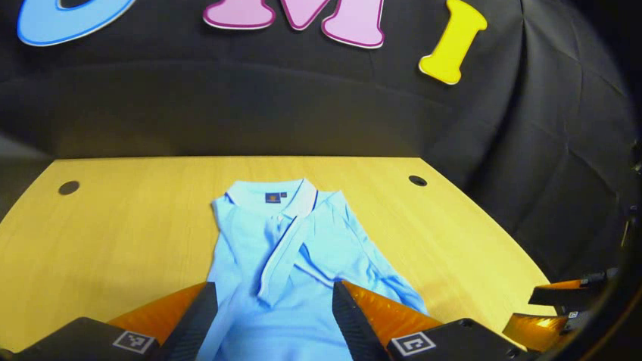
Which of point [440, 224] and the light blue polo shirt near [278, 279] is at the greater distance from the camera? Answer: point [440, 224]
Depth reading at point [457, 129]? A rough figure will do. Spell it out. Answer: six hundred ninety-one millimetres
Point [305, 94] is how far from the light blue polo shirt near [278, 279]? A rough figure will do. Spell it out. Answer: three hundred eighty-eight millimetres
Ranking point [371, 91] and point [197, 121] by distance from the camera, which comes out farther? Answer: point [371, 91]
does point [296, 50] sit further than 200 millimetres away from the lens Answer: yes
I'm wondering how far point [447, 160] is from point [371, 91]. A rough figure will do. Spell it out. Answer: four hundred thirty millimetres
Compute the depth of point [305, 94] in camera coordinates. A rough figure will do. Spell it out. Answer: four hundred sixty-four millimetres
